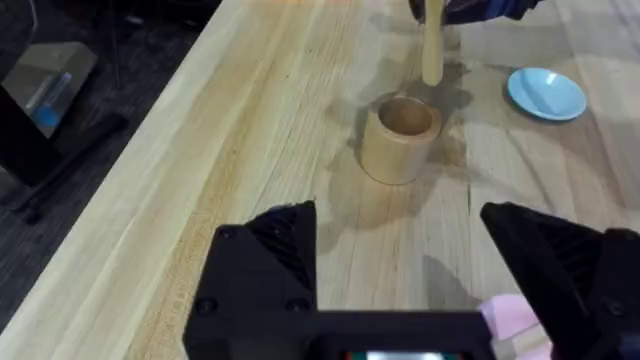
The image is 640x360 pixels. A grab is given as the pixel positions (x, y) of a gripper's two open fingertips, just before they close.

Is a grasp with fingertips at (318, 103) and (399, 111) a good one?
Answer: No

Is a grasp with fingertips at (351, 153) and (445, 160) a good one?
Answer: Yes

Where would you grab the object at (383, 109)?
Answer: [[353, 129], [442, 154]]

